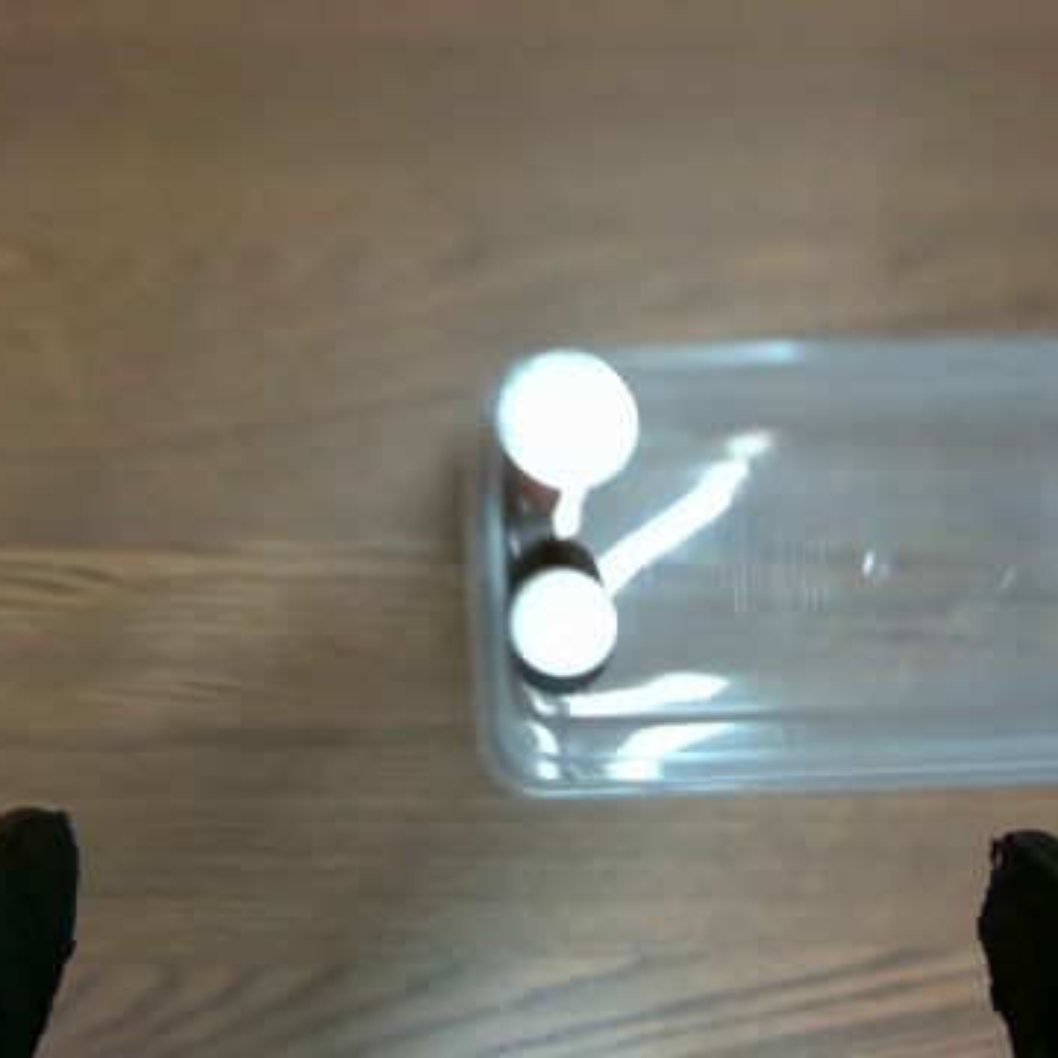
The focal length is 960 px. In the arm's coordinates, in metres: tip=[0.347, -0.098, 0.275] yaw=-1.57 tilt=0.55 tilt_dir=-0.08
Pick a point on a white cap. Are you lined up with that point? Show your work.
White cap: at (565, 401)
Going straight down, the gripper lands at: (484, 678)
Error right in the image ≈ 0.018 m
Error up in the image ≈ 0.079 m
Image right, in the arm's axes = (cos(yaw), sin(yaw)) = (cos(-1.57), sin(-1.57)) = (0.001, -1.000)
Image up, in the arm's axes = (-sin(yaw), cos(yaw)) = (1.000, 0.001)
Move = error right × image right + error up × image up = 0.018 × (0.001, -1.000) + 0.079 × (1.000, 0.001) = (0.079, -0.018) m
Goal = tip + move = (0.347, -0.098) + (0.079, -0.018) = (0.426, -0.116) m
Distance to move = √(0.079² + (-0.018)²) = 0.081 m
Lined up (within 0.02 m)? 0.081 ≥ 0.02, so no
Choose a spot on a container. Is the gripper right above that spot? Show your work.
Container: at (1030, 559)
Going straight down, the gripper lands at: (484, 678)
Error right in the image ≈ 0.223 m
Error up in the image ≈ 0.050 m
Image right, in the arm's axes = (cos(yaw), sin(yaw)) = (cos(-1.57), sin(-1.57)) = (0.001, -1.000)
Image up, in the arm's axes = (-sin(yaw), cos(yaw)) = (1.000, 0.001)
Move = error right × image right + error up × image up = 0.223 × (0.001, -1.000) + 0.050 × (1.000, 0.001) = (0.050, -0.223) m
Goal = tip + move = (0.347, -0.098) + (0.050, -0.223) = (0.397, -0.321) m
Distance to move = √(0.050² + (-0.223)²) = 0.229 m
Lined up (within 0.02 m)? 0.229 ≥ 0.02, so no
